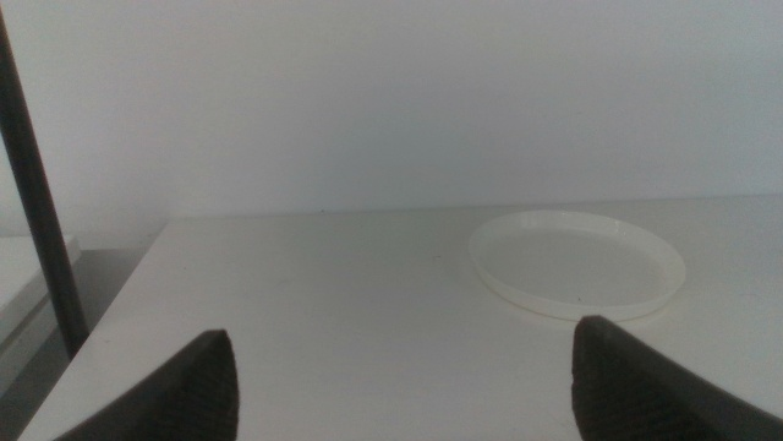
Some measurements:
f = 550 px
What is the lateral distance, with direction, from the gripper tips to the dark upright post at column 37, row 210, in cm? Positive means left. 26.1
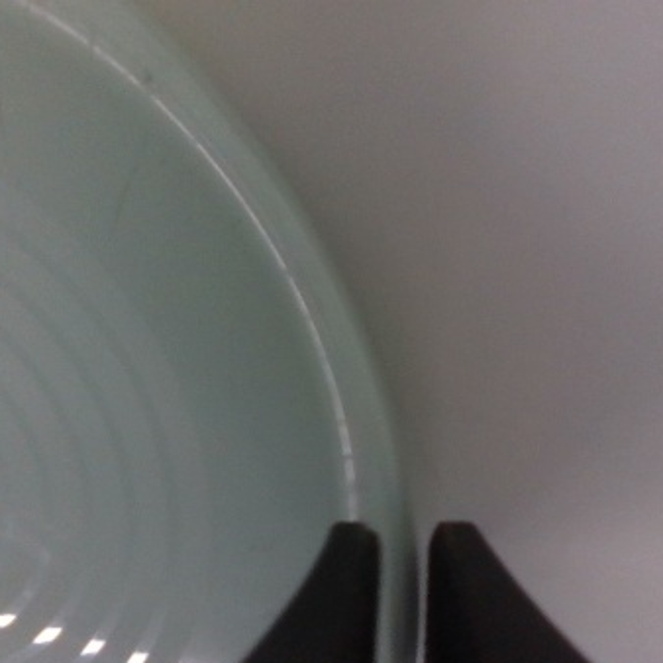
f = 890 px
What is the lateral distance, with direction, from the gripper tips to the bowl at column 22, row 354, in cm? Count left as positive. 5.8
